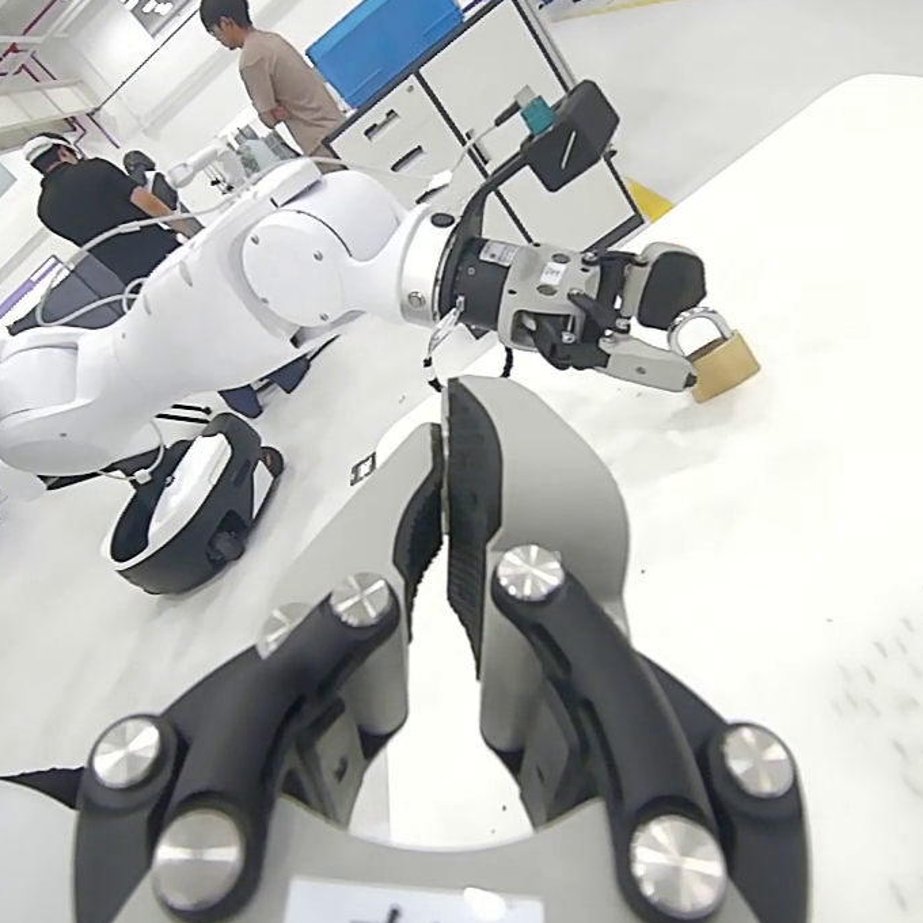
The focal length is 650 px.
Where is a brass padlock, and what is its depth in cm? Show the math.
Location: (726, 361)
Edge pixels: (691, 309), (730, 388)
Apparent size = √((730 - 691)² + (388 - 309)²) = 88 px
True size ≈ 5.7 cm
Depth = focal length × true size / apparent size = 650 × 5.7 / 88 = 42.1 cm
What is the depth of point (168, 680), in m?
2.184
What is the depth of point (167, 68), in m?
5.874
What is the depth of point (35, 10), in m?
5.642
